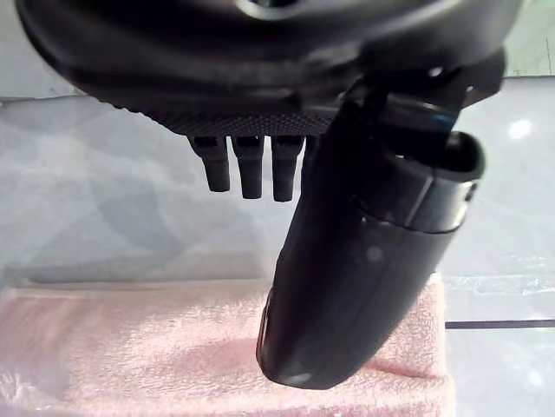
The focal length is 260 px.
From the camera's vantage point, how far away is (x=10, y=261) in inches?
9.00

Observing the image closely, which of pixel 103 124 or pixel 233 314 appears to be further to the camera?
pixel 103 124

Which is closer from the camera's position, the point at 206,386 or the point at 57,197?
the point at 206,386

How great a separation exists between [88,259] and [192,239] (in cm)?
8.9

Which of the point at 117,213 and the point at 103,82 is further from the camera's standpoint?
the point at 117,213

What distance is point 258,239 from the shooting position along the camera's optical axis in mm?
226

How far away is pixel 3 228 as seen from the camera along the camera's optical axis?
233mm

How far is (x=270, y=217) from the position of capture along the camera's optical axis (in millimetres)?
227

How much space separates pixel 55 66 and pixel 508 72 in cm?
29.5

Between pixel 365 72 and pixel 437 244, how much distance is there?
3.2 cm

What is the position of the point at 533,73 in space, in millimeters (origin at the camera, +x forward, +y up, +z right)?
(214, 120, 201)

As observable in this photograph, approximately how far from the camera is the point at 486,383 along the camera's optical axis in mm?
209

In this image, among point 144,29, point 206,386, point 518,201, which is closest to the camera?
point 144,29

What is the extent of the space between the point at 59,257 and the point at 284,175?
21.6cm

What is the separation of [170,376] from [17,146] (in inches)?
10.08

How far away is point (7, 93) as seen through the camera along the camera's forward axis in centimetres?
24.2

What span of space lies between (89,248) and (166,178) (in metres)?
0.088

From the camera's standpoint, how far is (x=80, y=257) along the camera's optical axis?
0.225 metres

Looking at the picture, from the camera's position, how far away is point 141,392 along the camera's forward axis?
0.147m

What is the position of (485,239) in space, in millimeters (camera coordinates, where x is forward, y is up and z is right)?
(216, -17, 160)

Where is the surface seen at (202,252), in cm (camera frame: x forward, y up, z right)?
(22.6, -2.9, -7.5)

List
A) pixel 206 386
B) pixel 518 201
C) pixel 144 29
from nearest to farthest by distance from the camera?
1. pixel 144 29
2. pixel 206 386
3. pixel 518 201

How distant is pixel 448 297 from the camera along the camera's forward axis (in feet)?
0.698
